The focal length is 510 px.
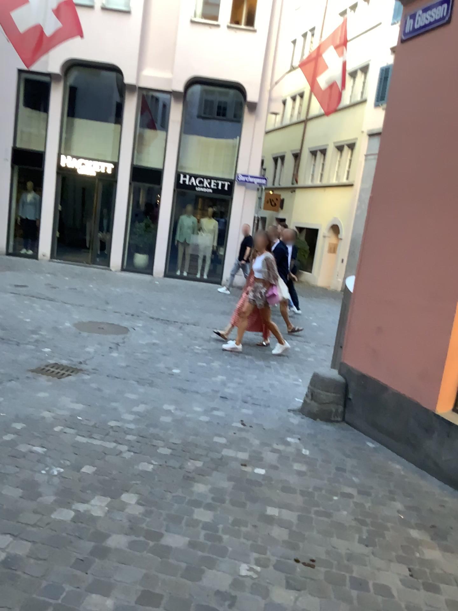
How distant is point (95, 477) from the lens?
2.76 m

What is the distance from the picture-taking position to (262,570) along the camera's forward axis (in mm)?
2143

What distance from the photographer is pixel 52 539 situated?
2.15 m

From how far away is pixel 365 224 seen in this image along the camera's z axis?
438 cm

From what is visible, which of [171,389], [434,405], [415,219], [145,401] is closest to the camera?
[434,405]

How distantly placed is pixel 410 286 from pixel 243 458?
1780 millimetres

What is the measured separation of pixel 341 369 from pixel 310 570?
2.52 meters

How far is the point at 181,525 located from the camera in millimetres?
2404

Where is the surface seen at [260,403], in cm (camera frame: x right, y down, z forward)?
(29, 96, 463)

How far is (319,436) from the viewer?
3.99m

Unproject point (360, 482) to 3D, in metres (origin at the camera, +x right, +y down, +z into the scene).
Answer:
(0.84, 1.17, 3.23)

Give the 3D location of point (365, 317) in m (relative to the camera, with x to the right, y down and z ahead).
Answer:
(1.17, 0.16, 4.34)

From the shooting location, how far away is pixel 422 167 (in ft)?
12.4

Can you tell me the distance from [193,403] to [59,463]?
64.4 inches

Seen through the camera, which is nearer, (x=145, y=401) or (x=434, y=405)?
(x=434, y=405)

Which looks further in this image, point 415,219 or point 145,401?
point 145,401

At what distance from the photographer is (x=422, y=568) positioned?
232cm

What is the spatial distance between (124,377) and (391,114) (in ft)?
10.8

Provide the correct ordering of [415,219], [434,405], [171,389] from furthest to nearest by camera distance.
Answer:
[171,389], [415,219], [434,405]

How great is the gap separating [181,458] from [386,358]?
1.84 metres

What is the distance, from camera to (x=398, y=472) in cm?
350

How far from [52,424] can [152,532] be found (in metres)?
1.40
